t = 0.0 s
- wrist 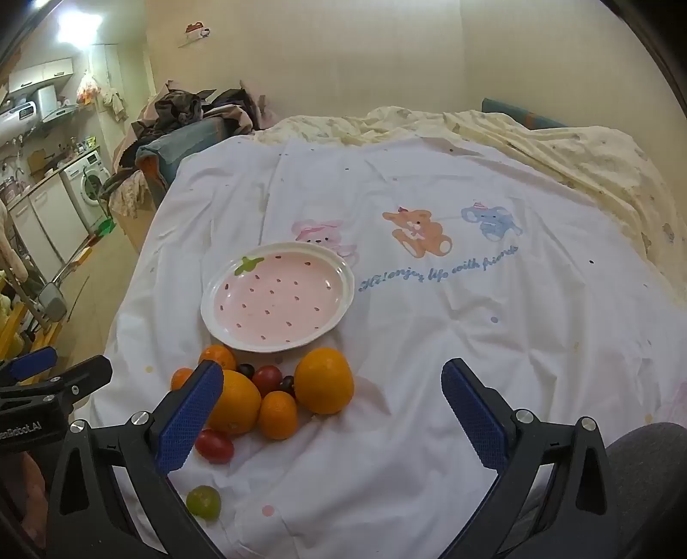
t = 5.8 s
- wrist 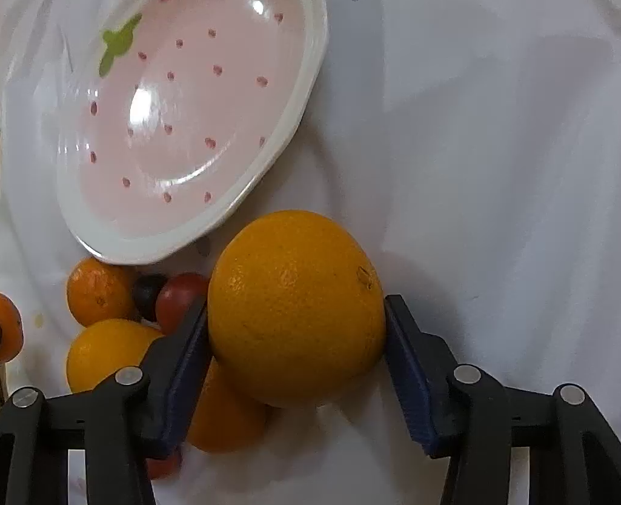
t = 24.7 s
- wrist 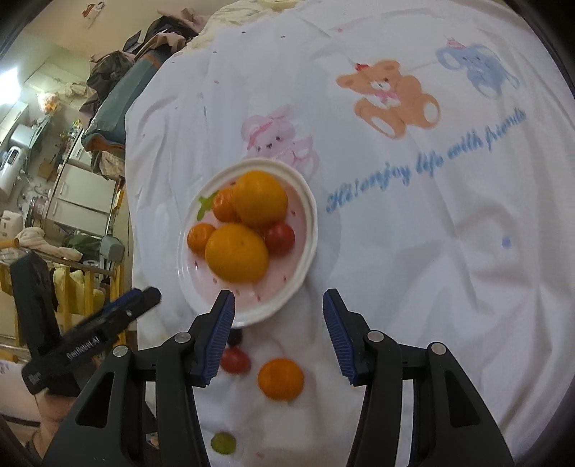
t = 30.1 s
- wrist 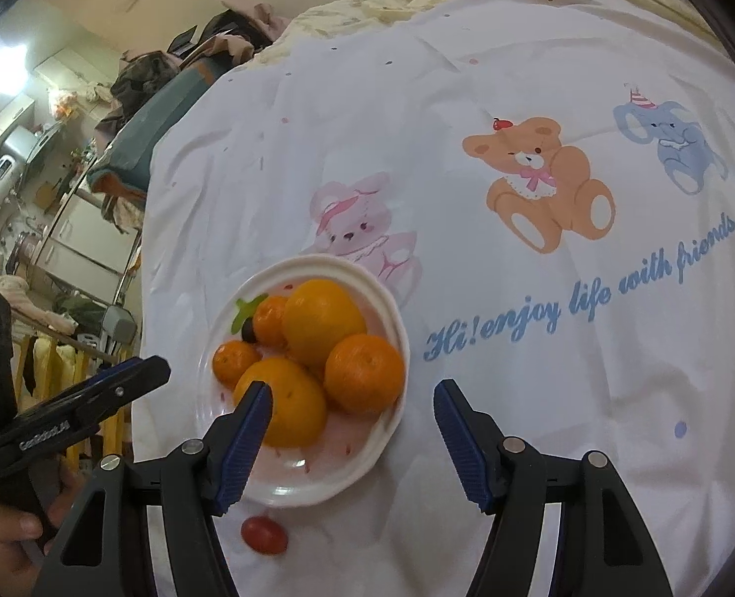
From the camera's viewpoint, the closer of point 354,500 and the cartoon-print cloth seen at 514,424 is the cartoon-print cloth seen at 514,424.
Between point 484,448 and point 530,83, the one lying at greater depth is point 530,83.
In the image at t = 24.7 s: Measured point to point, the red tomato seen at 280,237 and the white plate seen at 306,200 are 0.044 m apart.
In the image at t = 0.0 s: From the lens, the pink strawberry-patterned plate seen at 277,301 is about 0.347 m away.
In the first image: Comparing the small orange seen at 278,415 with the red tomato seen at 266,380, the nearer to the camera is the small orange.
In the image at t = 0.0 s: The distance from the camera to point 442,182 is 0.543 m.
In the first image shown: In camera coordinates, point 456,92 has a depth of 1.283 m.
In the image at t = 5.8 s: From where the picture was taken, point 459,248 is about 0.111 m away.
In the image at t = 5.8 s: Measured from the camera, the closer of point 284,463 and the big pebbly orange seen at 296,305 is the big pebbly orange seen at 296,305.
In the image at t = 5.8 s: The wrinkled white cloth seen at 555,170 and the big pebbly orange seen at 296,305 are 0.091 m apart.
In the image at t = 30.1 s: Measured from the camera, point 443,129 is 0.250 m away.
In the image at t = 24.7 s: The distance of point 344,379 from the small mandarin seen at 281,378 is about 0.056 m.
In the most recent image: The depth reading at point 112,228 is 1.848 m.
